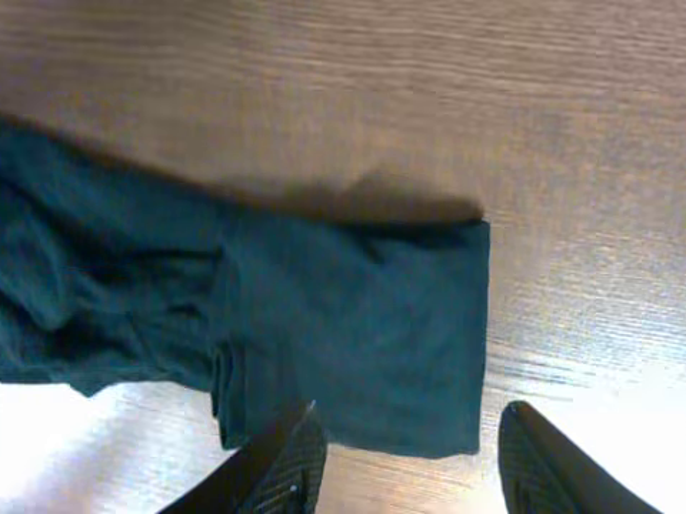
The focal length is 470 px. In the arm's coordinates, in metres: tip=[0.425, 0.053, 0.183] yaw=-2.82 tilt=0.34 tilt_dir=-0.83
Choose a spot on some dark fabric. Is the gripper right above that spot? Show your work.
Dark fabric: pixel (142, 280)
Where the gripper would land: (453, 280)
Gap right in the picture ~ -0.195 m
Gap up in the picture ~ -0.004 m
Picture right, in the arm's axes = (cos(yaw), sin(yaw)) = (cos(-2.82), sin(-2.82)) = (-0.949, -0.316)
Picture up, in the arm's axes = (-sin(yaw), cos(yaw)) = (0.316, -0.949)
Move = gap right * picture right + gap up * picture up = -0.195 * (-0.949, -0.316) + (-0.004) * (0.316, -0.949) = (0.184, 0.065) m
New position = tip + move = (0.425, 0.053) + (0.184, 0.065) = (0.609, 0.118) m
Distance to move = sqrt(0.184**2 + 0.065**2) = 0.195 m
Lined up (within 0.02 m)? 0.195 >= 0.02, so no
